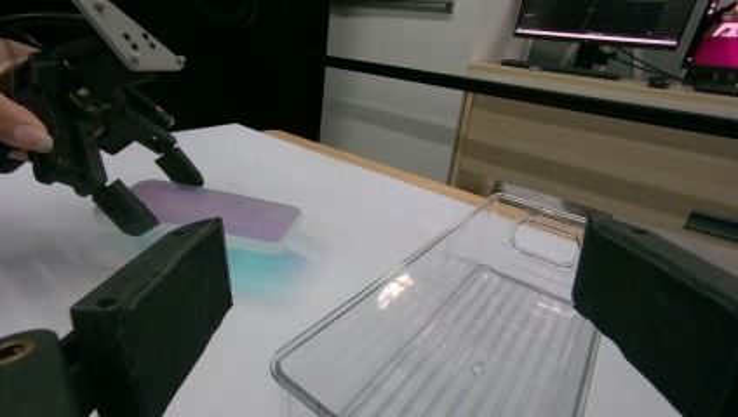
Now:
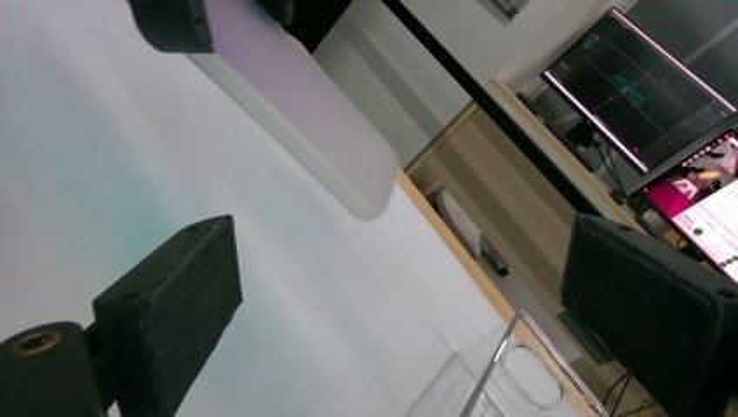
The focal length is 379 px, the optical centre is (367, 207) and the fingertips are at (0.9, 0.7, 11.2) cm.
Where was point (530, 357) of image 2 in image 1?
[537, 230]
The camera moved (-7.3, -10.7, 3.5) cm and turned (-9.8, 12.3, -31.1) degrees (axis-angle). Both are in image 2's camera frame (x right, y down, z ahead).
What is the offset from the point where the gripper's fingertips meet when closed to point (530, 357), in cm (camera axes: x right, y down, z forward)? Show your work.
Same point in image 1: (537, 230)
Lens distortion: small
With the camera's turn undone = (537, 230) rotated by (9.8, -12.3, 31.1) degrees = (432, 226)
Disparity in y = 226 - 357 = -131 px
Pixels from centre = 226 - 207 = 19 px
Depth = (focal length × move down - pixels from centre × move ahead) / disparity = (379 × (-10.7) - 19 × 3.5) / (-131) = (-4055.3 - 66.5) / (-131) = -4121.8 / (-131) = 31.5 cm
Right of the camera = (x - centre x) × depth / focal length = (530 - 367) × 31.5 / 379 = 13.5 cm
Down from the camera = (y - centre y) × depth / focal length = (357 - 207) × 31.5 / 379 = 12.5 cm
From the fingertips = (right, down, depth) - fingertips = (13.5, 12.5, 31.5) - (0.9, 0.7, 11.2) = (12.6, 11.8, 20.3) cm
If I closed now, would that point be between the fingertips? no
